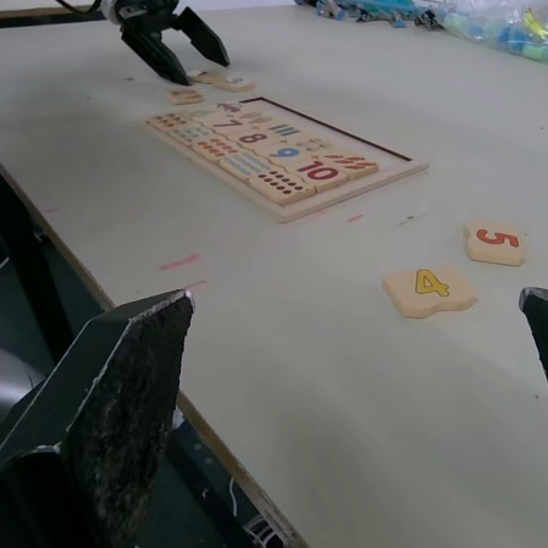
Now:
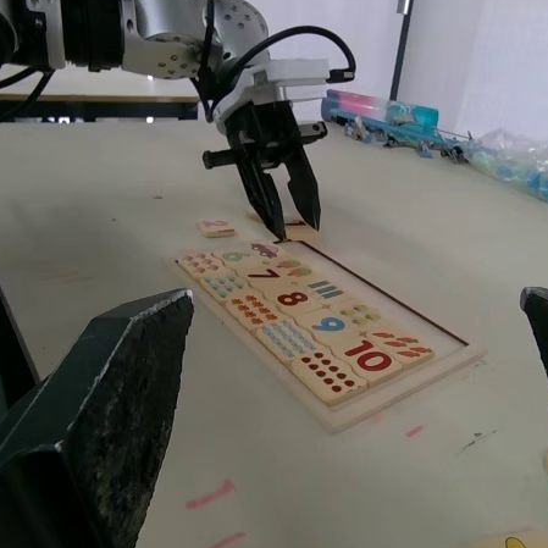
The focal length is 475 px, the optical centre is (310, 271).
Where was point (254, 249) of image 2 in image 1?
[219, 107]
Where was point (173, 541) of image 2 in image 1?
[149, 286]
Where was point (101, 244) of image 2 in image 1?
[78, 115]
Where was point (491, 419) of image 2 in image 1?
[422, 206]
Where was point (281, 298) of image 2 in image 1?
[242, 138]
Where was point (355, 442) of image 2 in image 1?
[301, 225]
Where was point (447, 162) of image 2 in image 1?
[421, 31]
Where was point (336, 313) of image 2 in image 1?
[292, 145]
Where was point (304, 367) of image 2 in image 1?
[260, 181]
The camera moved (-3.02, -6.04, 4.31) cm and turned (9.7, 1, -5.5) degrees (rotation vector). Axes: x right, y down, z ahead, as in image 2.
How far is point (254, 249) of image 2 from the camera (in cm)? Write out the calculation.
Same point in image 1: (219, 107)
Lens distortion: small
With the camera's turn undone = (219, 107) rotated by (-9.7, -1, 5.5) degrees = (226, 184)
Shift in y = 184 - 249 = -65 px
Pixels from centre = 184 - 271 = -87 px
Depth = (focal length · move down - pixels from centre · move ahead) / shift = (475 · (-6.04) - (-87) · 4.31) / (-65) = (-2869 - (-374.97)) / (-65) = -2494.03 / (-65) = 38.4 cm
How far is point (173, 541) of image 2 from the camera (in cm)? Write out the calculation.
Same point in image 1: (149, 286)
Lens distortion: small
With the camera's turn undone = (149, 286) rotated by (-9.7, -1, 5.5) degrees = (132, 351)
Shift in y = 351 - 541 = -190 px
Pixels from centre = 351 - 271 = 80 px
Depth = (focal length · move down - pixels from centre · move ahead) / shift = (475 · (-6.04) - 80 · 4.31) / (-190) = (-2869 - 344.8) / (-190) = -3213.8 / (-190) = 16.9 cm
